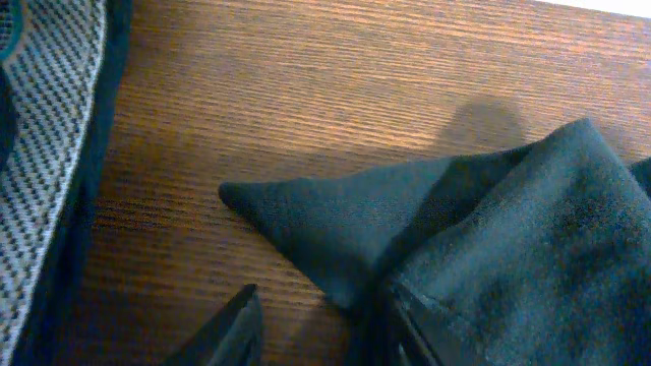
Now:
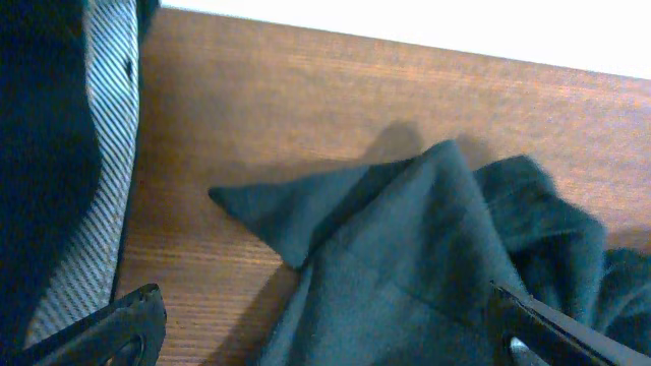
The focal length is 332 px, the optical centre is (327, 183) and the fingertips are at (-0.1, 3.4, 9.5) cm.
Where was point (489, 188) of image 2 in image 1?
out of view
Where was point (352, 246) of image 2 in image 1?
[437, 280]
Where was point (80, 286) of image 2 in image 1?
out of view
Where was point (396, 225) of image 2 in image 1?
[506, 252]
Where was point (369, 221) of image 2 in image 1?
[463, 244]
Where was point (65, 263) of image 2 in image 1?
out of view
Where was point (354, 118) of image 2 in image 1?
[430, 92]
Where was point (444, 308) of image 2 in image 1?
out of view
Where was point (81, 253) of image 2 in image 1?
out of view
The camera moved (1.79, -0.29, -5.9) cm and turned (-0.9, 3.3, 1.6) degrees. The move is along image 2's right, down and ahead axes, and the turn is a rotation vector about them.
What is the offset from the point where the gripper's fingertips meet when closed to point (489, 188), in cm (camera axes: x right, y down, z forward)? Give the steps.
In image 1: out of view, so can't triangulate
Depth by eye ~ 17.9 cm
Right of the camera ~ 8.9 cm
Down from the camera ~ 0.3 cm
Offset = (right, down, depth) - fingertips = (8.9, 0.3, 17.9) - (-0.1, 3.4, 9.5) = (9.0, -3.1, 8.4) cm
Is that point where the fingertips would close? no
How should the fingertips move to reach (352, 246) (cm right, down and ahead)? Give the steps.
In image 1: (437, 280)
Lens distortion: small
Corrected for the turn = (437, 280) rotated by (0.9, -3.3, -1.6) degrees = (418, 270)
Disparity in x = 418 - 352 = 66 px
Pixels from centre = 418 - 327 = 91 px
Depth = (focal length * move right - pixels from centre * move ahead) / disparity = (332 * 1.79 - 91 * (-5.9)) / 66 = (594.28 - (-536.9)) / 66 = 1131.18 / 66 = 17.1 cm
Right of the camera = (x - centre x) * depth / focal length = (352 - 327) * 17.1 / 332 = 1.3 cm
Down from the camera = (y - centre y) * depth / focal length = (246 - 183) * 17.1 / 332 = 3.2 cm
Offset = (right, down, depth) - fingertips = (1.3, 3.2, 17.1) - (-0.1, 3.4, 9.5) = (1.4, -0.2, 7.6) cm
Is that point where the fingertips would close? no
